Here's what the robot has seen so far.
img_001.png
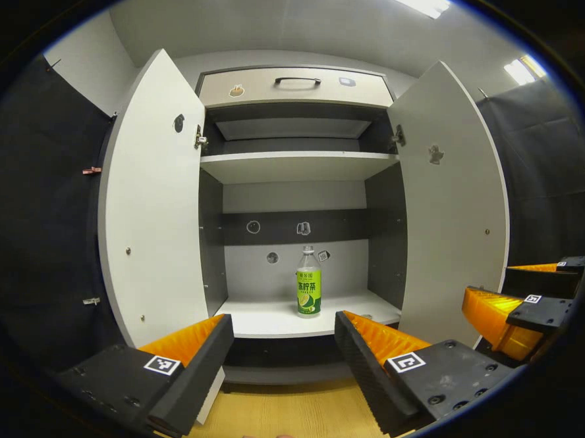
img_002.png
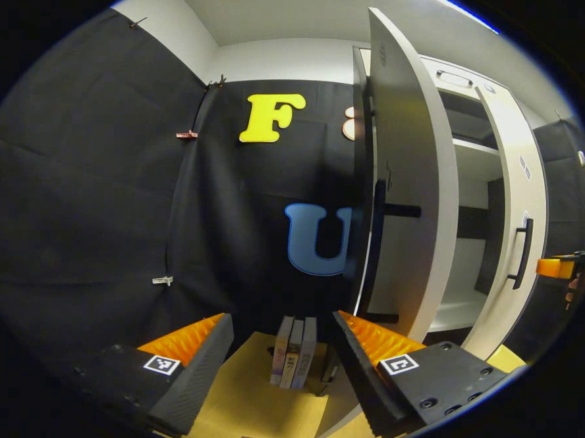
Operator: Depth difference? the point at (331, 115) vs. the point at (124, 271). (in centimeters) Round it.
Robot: 34
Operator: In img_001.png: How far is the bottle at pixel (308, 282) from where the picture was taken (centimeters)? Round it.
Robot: 50
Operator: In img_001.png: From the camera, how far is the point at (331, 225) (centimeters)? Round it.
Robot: 72
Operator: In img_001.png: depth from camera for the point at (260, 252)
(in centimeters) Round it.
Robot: 70
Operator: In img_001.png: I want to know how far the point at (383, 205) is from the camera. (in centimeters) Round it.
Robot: 60
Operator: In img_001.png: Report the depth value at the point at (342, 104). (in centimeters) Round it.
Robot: 47
